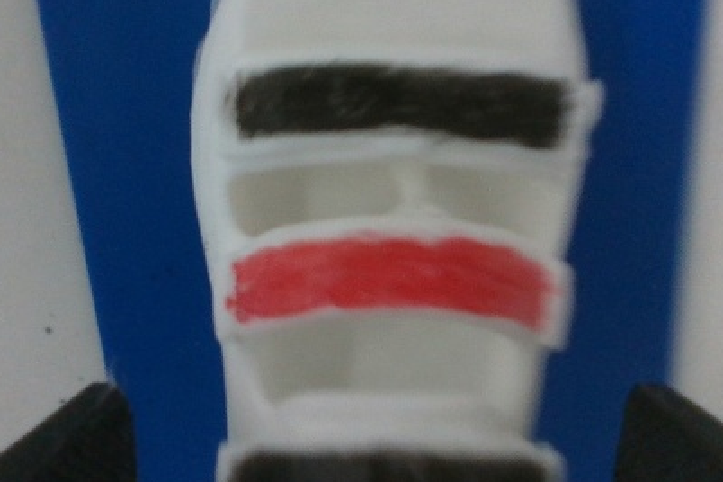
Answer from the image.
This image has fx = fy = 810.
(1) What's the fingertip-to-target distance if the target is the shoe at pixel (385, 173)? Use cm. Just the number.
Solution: 3.9
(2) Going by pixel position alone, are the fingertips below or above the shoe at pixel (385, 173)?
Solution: below
